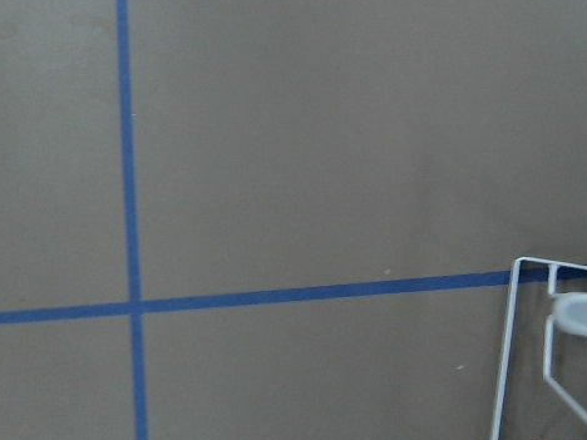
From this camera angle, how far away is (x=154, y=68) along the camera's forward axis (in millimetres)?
494

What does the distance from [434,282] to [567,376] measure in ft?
0.372

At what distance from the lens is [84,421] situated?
0.475 metres

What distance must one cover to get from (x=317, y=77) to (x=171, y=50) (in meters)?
0.128

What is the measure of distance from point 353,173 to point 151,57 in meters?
0.200

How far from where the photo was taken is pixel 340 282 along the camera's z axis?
0.447 metres

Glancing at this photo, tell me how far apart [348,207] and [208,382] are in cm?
17.3

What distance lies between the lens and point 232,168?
47.2 centimetres

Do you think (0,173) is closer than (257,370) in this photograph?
No

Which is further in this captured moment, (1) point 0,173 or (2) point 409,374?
(1) point 0,173

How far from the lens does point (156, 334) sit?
0.471m

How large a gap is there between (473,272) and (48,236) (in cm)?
34.4

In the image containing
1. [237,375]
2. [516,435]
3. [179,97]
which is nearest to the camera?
[516,435]

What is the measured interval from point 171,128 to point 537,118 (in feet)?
0.957

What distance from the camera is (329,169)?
1.499 ft

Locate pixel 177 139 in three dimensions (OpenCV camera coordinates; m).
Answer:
(-0.095, -0.066, 0.483)

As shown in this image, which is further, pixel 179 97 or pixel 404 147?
pixel 179 97

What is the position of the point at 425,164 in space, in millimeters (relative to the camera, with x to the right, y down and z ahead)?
(102, -43, 443)

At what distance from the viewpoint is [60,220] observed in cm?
49.6

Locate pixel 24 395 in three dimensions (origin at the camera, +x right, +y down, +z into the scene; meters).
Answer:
(-0.215, 0.141, 0.487)

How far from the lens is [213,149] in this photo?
1.563ft

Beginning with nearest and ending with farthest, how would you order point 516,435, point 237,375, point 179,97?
point 516,435 < point 237,375 < point 179,97

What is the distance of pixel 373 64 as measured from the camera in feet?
1.505
